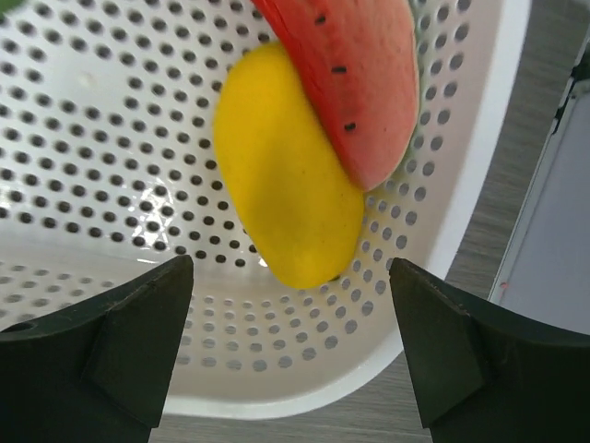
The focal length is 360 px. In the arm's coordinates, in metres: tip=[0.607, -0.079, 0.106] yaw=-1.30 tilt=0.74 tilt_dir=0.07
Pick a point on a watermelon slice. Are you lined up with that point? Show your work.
Watermelon slice: pixel (351, 48)
Going straight down, the gripper lands at: (280, 250)
Gap right in the image: about 0.027 m
Gap up in the image: about 0.089 m
Image right, in the arm's axes = (cos(yaw), sin(yaw)) = (cos(-1.30), sin(-1.30)) = (0.267, -0.964)
Image up, in the arm's axes = (-sin(yaw), cos(yaw)) = (0.964, 0.267)
Move = gap right * image right + gap up * image up = 0.027 * (0.267, -0.964) + 0.089 * (0.964, 0.267) = (0.093, -0.002) m
New position = tip + move = (0.607, -0.079) + (0.093, -0.002) = (0.700, -0.081) m
Length of the move = sqrt(0.093^2 + (-0.002)^2) = 0.093 m
Lined up (within 0.02 m)? 0.093 >= 0.02, so no
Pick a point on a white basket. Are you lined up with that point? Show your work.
White basket: pixel (112, 186)
Going straight down, the gripper lands at: (280, 250)
Gap right in the image: about -0.089 m
Gap up in the image: about 0.029 m
Image right, in the arm's axes = (cos(yaw), sin(yaw)) = (cos(-1.30), sin(-1.30)) = (0.267, -0.964)
Image up, in the arm's axes = (-sin(yaw), cos(yaw)) = (0.964, 0.267)
Move = gap right * image right + gap up * image up = -0.089 * (0.267, -0.964) + 0.029 * (0.964, 0.267) = (0.004, 0.094) m
New position = tip + move = (0.607, -0.079) + (0.004, 0.094) = (0.611, 0.015) m
Length of the move = sqrt(0.004^2 + 0.094^2) = 0.094 m
Lined up (within 0.02 m)? 0.094 >= 0.02, so no
